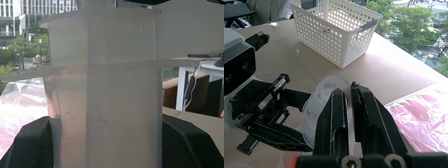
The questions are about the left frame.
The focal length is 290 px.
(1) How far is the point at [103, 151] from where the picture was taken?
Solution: about 8.5 cm
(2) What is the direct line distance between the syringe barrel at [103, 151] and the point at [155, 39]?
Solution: about 3.6 cm
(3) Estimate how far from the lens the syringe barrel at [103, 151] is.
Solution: about 8.5 cm
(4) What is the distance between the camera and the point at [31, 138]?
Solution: about 7.7 cm
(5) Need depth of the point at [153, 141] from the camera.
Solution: about 8.7 cm
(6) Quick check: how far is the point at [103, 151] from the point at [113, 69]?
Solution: about 2.4 cm
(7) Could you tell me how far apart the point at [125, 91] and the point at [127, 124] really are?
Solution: about 0.9 cm
